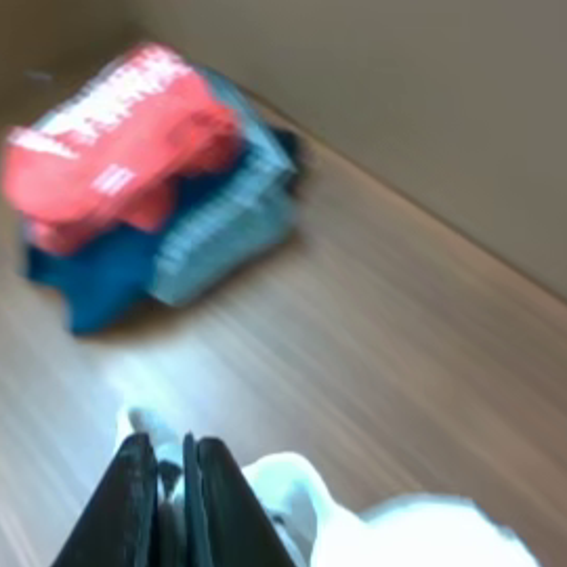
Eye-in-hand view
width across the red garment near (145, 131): 22.9 cm.
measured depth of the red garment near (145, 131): 69.0 cm.
